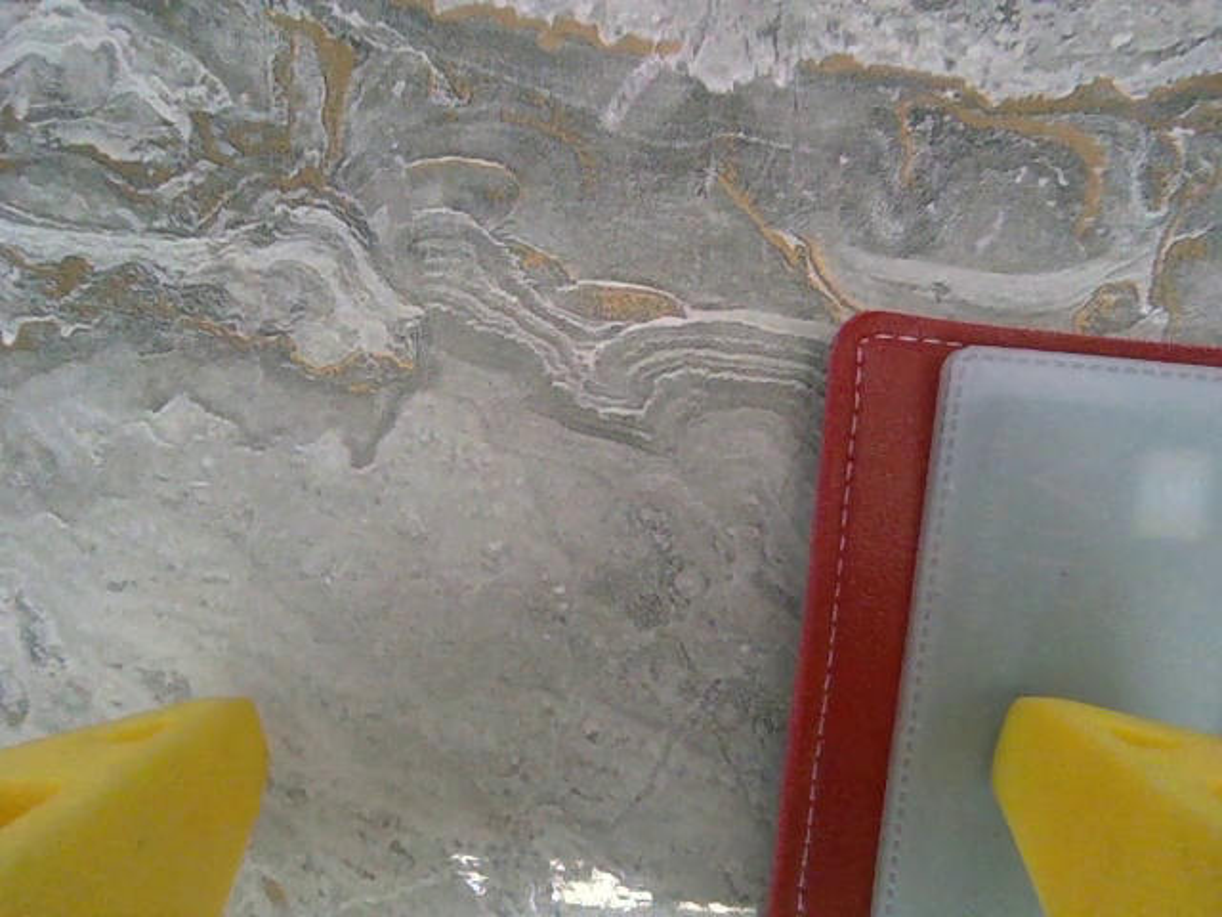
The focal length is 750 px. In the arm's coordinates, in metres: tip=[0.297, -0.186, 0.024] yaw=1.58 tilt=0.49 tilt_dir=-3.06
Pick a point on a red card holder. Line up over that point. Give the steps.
Red card holder: pixel (888, 358)
Going straight down, the gripper lands at: (633, 717)
Gap right in the image ~ 0.033 m
Gap up in the image ~ 0.048 m
Image right, in the arm's axes = (cos(yaw), sin(yaw)) = (cos(1.58), sin(1.58)) = (-0.009, 1.000)
Image up, in the arm's axes = (-sin(yaw), cos(yaw)) = (-1.000, -0.009)
Move = gap right * image right + gap up * image up = 0.033 * (-0.009, 1.000) + 0.048 * (-1.000, -0.009) = (-0.048, 0.033) m
Target = tip + move = (0.297, -0.186) + (-0.048, 0.033) = (0.249, -0.153) m
Distance to move = sqrt((-0.048)**2 + 0.033**2) = 0.058 m
Already lined up (within 0.02 m)? 0.058 >= 0.02, so no
